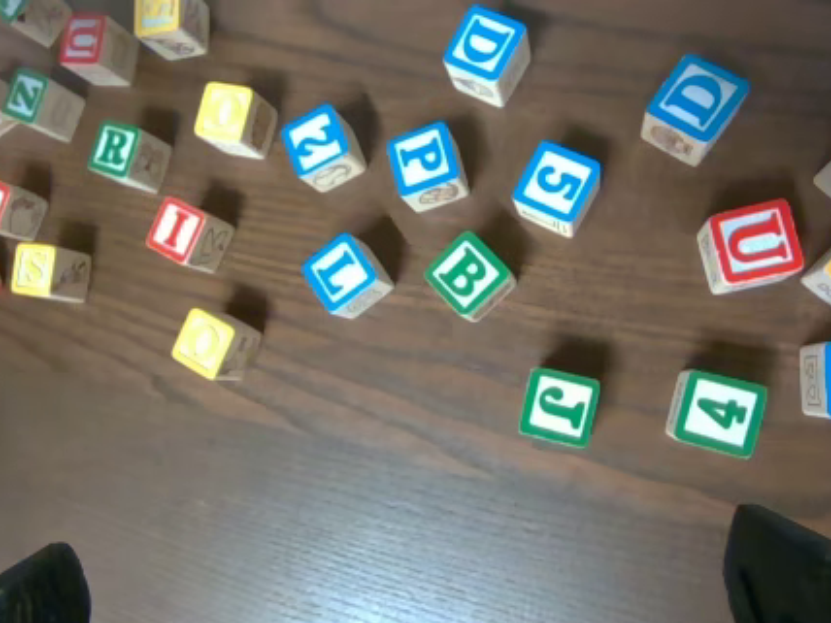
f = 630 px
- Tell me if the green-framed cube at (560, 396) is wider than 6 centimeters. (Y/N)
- N
